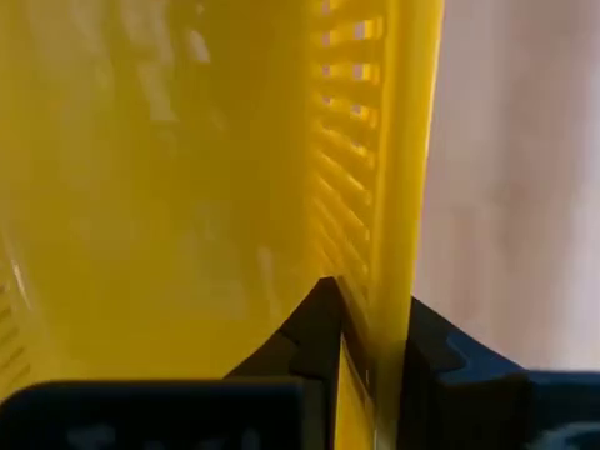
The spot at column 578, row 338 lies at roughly 175 millimeters from the camera.
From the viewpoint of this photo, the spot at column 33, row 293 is 147 millimeters away.
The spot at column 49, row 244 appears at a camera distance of 141 millimeters.
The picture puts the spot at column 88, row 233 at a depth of 140 millimeters.
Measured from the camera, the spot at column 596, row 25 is 124 millimeters away.
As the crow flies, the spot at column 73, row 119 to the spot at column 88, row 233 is 38 millimeters.
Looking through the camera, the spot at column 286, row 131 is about 130 millimeters away.
